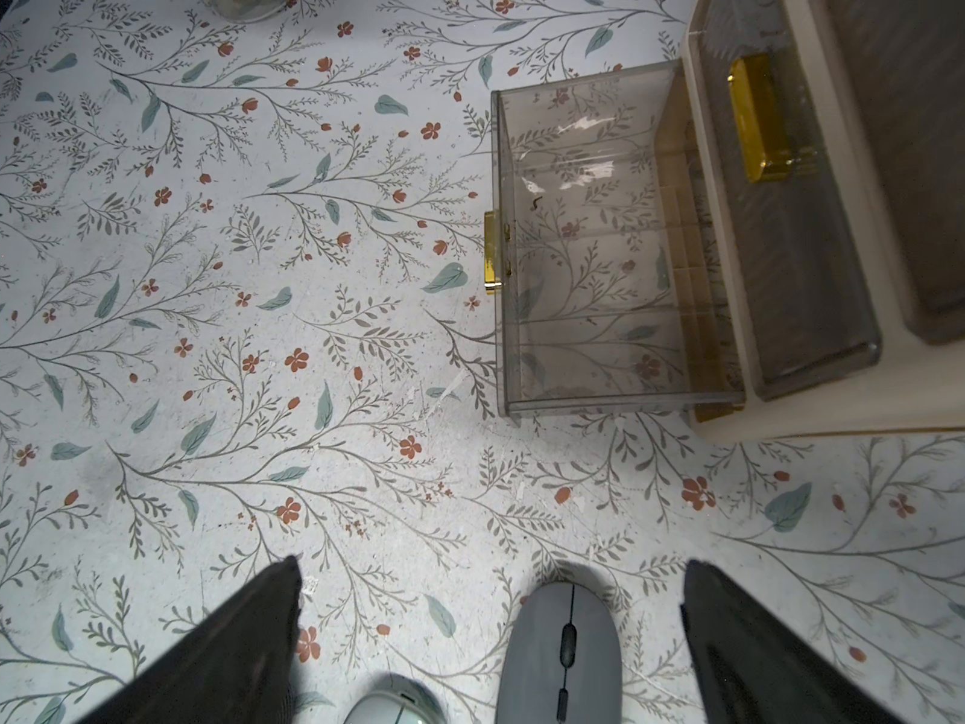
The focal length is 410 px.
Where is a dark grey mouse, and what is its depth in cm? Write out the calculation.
Location: (563, 659)
Edge pixels: (506, 653), (620, 653)
Span in the image = 620 − 506 = 114 px
True span ≈ 5.9 cm
Depth = focal length × true span ÷ span in the image = 410 × 5.9 ÷ 114 = 21.2 cm
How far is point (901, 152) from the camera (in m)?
0.10
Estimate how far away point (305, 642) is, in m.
0.24
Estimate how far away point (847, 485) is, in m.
0.23
